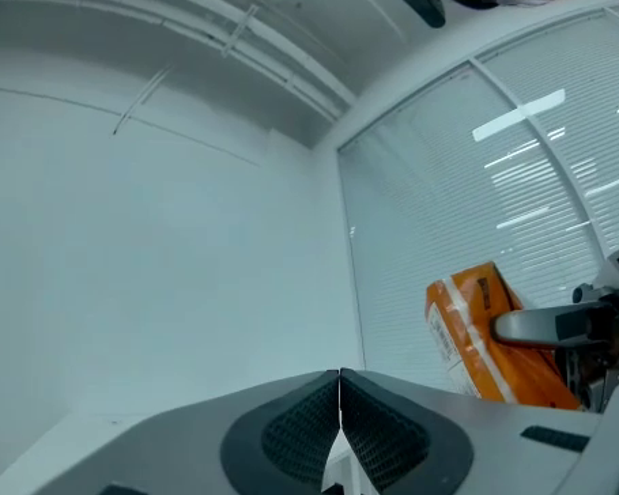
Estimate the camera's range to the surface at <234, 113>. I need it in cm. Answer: Roughly 166 centimeters.
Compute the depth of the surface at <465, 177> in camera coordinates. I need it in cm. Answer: Roughly 88 centimeters.
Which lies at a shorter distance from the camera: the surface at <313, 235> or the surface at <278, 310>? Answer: The surface at <278, 310>.
